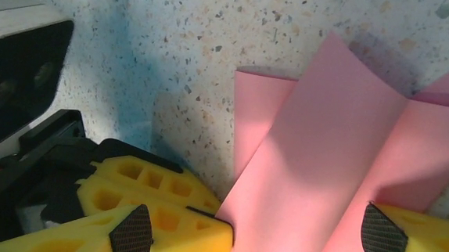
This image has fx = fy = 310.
Q1. Is the paper seen at [343, 123] leftward or rightward of the gripper?
A1. right

Q2. up or down, tool frame, gripper line to the paper seen at [343, 123], how far
A2. up 2.8 centimetres

Q3. How far does the hand need to go straight ahead to be even with the paper seen at [343, 123]?
A3. 1.1 centimetres

